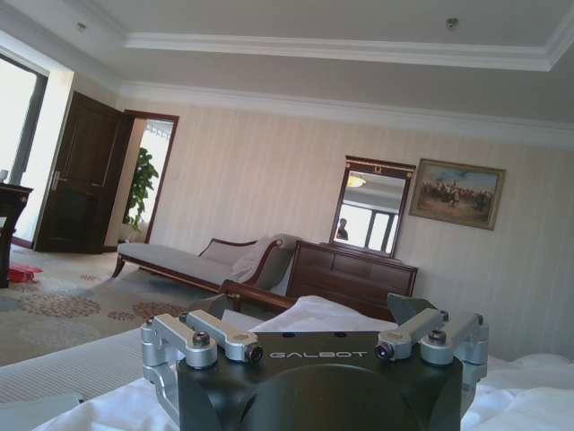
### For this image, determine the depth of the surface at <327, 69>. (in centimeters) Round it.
Depth: 322 cm.

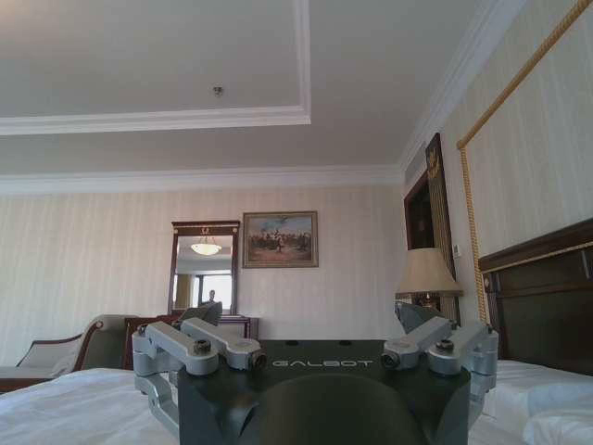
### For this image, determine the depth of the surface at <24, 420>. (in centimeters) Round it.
Depth: 91 cm.

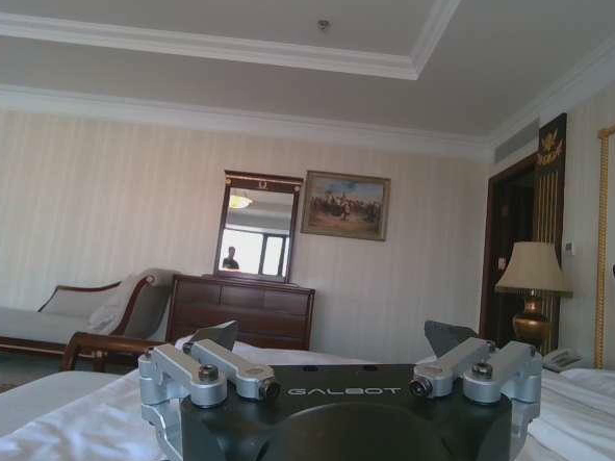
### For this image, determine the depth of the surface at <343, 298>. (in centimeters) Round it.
Depth: 373 cm.

